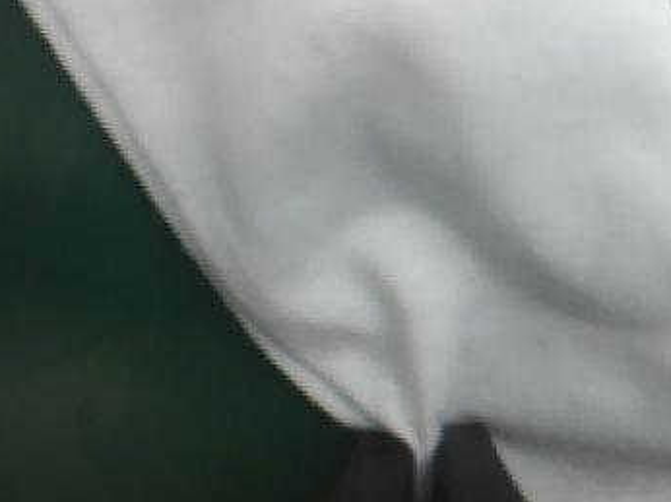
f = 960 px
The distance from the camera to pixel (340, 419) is 112mm.
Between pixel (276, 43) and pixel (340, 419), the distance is 44mm.
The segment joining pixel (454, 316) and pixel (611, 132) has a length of 27mm.
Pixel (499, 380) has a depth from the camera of 109mm.
